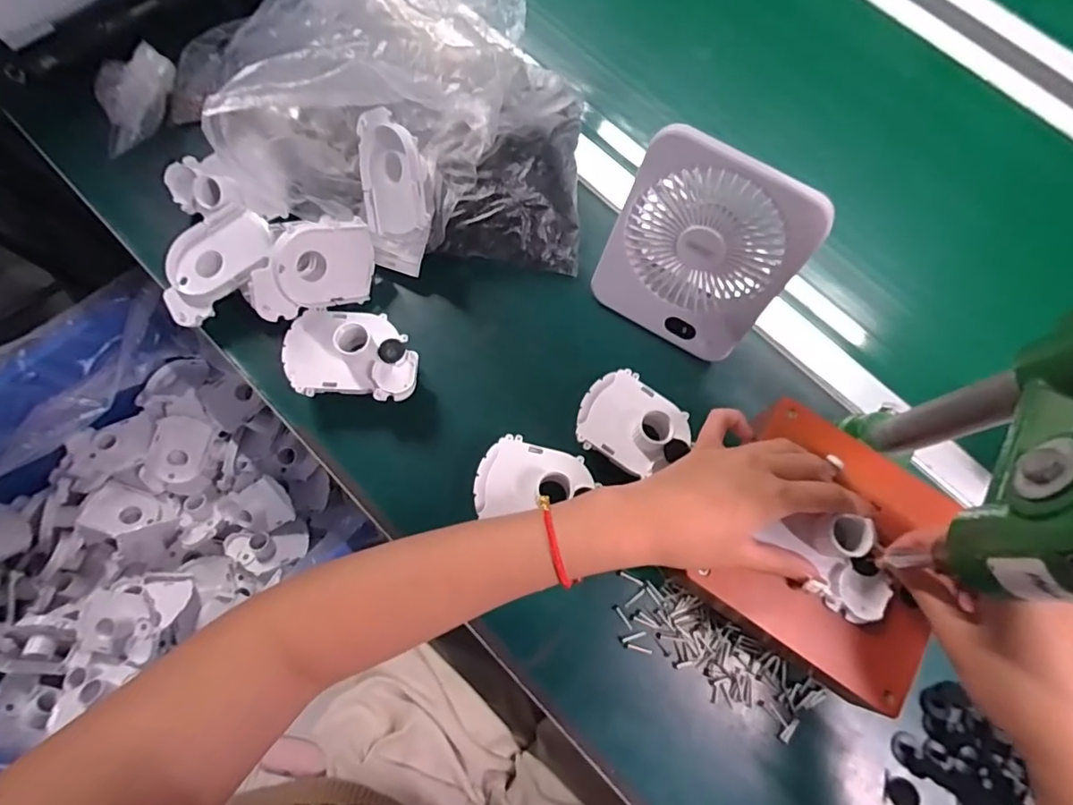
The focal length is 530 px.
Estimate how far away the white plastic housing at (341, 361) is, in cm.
42.1
